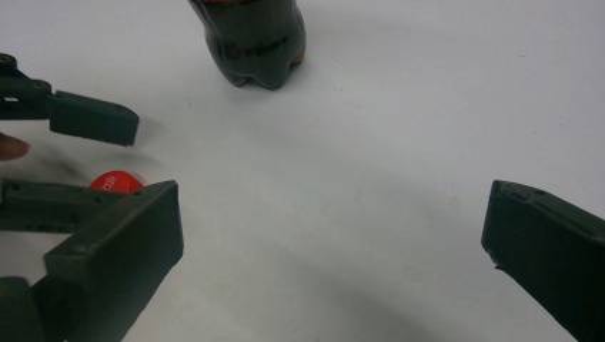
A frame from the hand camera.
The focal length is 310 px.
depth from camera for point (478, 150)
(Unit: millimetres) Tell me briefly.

It's about 168mm away.

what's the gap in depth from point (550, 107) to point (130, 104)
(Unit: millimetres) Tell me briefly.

Close to 37mm.

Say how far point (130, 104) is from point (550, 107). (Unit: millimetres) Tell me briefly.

It comes to 266mm.

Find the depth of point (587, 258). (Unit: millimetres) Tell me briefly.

62mm.

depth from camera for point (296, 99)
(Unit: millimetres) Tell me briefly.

Approximately 201mm.

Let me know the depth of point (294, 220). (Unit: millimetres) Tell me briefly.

158mm.

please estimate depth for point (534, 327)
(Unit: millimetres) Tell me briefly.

Estimated at 124mm.

